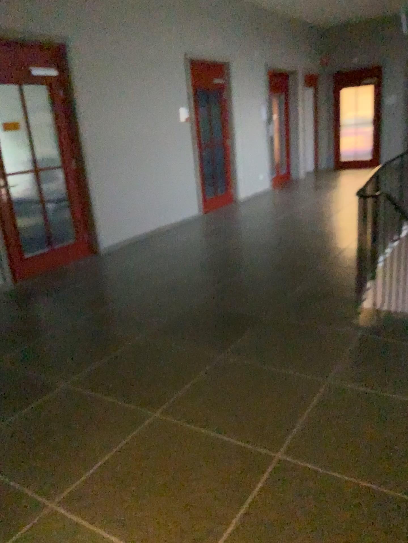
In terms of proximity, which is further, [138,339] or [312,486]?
[138,339]

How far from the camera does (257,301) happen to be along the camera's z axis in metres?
3.76

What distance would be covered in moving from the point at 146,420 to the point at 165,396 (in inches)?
8.6

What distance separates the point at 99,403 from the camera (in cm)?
251

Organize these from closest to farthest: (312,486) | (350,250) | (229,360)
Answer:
(312,486) → (229,360) → (350,250)

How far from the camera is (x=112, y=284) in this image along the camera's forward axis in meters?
4.48

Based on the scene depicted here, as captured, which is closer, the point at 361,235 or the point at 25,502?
the point at 25,502

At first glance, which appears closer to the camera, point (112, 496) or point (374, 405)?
point (112, 496)

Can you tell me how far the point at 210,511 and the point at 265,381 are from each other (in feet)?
3.11

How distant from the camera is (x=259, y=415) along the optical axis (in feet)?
7.52

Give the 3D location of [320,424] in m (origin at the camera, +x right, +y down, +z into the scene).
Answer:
(0.56, 0.76, 2.19)

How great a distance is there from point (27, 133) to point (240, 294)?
9.45ft

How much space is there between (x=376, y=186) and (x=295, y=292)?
1.07m

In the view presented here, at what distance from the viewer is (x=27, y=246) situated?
16.0 feet

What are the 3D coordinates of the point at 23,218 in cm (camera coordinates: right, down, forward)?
(-190, -50, 484)

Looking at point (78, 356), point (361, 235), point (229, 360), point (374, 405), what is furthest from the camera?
point (361, 235)

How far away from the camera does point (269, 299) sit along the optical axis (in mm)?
3787

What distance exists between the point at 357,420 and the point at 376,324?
3.51ft

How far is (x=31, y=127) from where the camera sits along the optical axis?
4906 millimetres

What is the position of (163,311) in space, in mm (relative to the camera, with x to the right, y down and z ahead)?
(-319, 375, 3711)

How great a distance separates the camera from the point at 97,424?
2.33 metres

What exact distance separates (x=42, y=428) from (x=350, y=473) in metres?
1.50

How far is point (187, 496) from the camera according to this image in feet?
5.98
